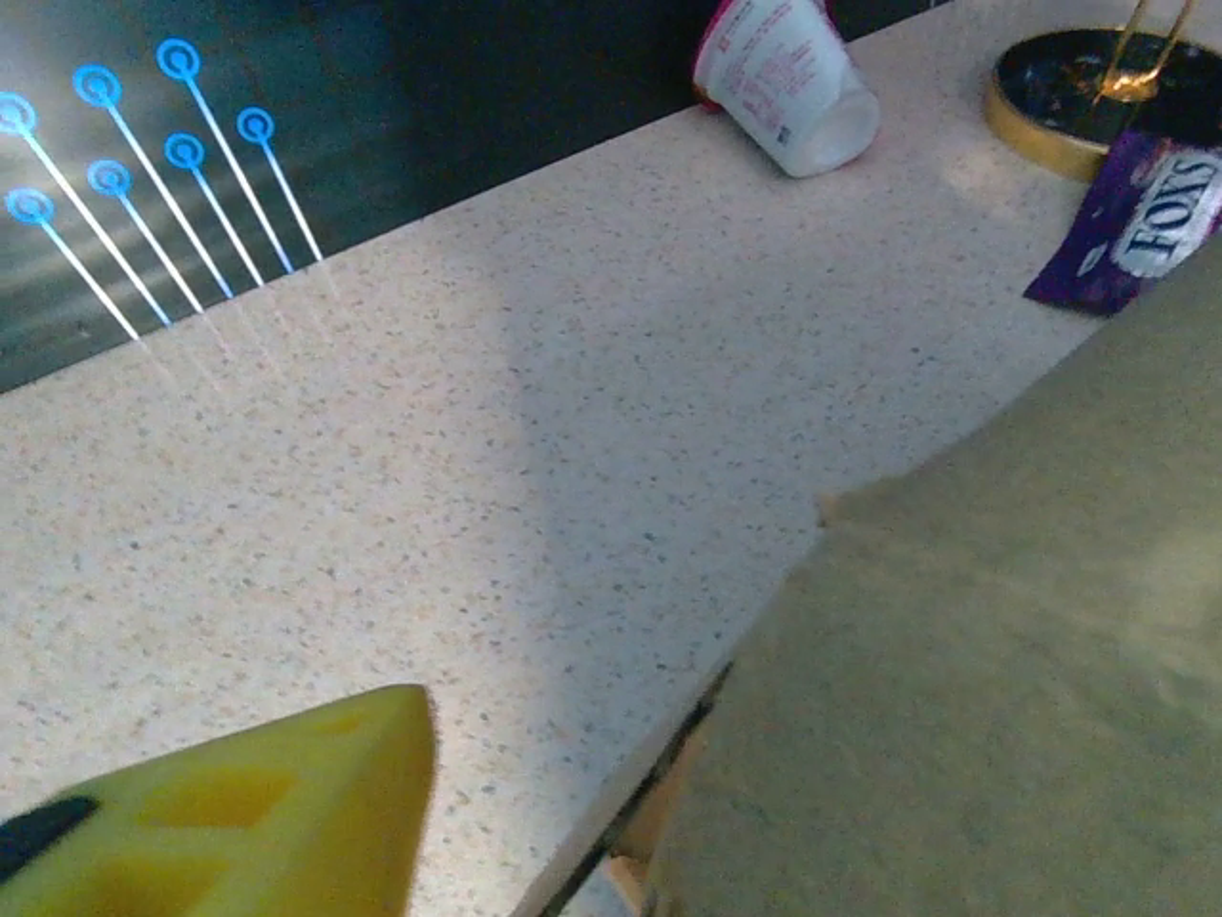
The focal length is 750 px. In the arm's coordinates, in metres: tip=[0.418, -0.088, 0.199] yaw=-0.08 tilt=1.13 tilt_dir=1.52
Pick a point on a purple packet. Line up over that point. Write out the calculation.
Purple packet: at (1152, 205)
Going straight down, the gripper lands at: (655, 910)
Offset right in the picture ~ 0.264 m
Offset up in the picture ~ 0.310 m
Picture right, in the arm's axes = (cos(yaw), sin(yaw)) = (cos(-0.08), sin(-0.08)) = (0.997, -0.080)
Picture up, in the arm's axes = (-sin(yaw), cos(yaw)) = (0.080, 0.997)
Move = offset right * picture right + offset up * picture up = 0.264 * (0.997, -0.080) + 0.310 * (0.080, 0.997) = (0.288, 0.288) m
Target = tip + move = (0.418, -0.088) + (0.288, 0.288) = (0.706, 0.200) m
Distance to move = sqrt(0.288**2 + 0.288**2) = 0.407 m
Lined up before moving (within 0.02 m)? 0.407 >= 0.02, so no
